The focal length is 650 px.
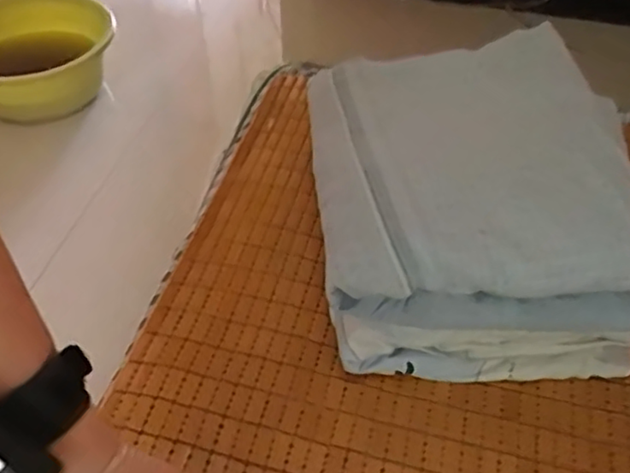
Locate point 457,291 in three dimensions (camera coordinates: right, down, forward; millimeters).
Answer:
(111, 43, 504)

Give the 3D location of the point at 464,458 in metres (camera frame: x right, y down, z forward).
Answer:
(0.126, 0.187, 0.546)

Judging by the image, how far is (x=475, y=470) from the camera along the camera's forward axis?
1.769 ft

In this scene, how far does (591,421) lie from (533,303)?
0.456 feet

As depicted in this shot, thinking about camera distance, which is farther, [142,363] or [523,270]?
[142,363]

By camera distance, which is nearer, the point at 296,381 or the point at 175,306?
the point at 296,381

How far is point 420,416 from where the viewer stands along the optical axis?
572mm

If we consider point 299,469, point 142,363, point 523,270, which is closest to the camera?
point 523,270

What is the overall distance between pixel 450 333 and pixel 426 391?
6.1 cm

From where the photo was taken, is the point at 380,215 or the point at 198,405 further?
the point at 198,405

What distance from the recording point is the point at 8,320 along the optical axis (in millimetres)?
352

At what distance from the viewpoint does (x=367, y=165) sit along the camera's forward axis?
1.822 ft

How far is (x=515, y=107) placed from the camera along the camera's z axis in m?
0.590

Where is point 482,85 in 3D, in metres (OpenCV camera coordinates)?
(0.158, -0.142, 0.612)

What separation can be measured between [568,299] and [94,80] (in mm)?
1328

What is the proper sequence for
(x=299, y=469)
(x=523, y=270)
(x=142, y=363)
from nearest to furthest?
(x=523, y=270) → (x=299, y=469) → (x=142, y=363)

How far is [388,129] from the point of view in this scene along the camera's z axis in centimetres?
60.9

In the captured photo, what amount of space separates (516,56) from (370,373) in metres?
0.325

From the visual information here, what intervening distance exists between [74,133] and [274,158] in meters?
0.964

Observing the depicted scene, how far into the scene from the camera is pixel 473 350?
57.8 cm

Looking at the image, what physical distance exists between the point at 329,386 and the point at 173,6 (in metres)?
2.058

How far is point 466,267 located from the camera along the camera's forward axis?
484mm

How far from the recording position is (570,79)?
1.846ft
